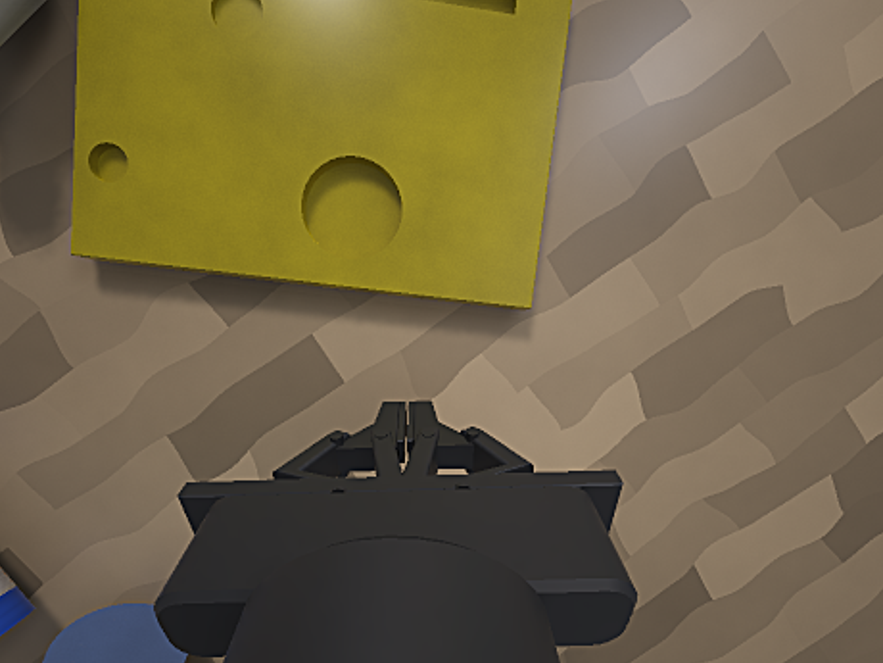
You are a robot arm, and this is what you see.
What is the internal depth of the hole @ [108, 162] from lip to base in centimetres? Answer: about 0.5cm
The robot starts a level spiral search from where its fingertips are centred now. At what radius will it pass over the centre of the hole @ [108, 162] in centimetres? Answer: about 17.4cm
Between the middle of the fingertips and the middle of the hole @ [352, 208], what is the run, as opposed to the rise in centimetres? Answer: about 9.4cm
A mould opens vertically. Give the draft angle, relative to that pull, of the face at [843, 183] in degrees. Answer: about 90 deg
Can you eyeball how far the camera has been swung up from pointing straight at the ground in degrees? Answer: about 5 deg
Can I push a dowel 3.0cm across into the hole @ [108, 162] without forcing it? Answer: no
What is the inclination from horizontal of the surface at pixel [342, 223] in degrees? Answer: about 0 deg
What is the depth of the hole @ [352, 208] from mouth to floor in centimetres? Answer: about 0.8cm
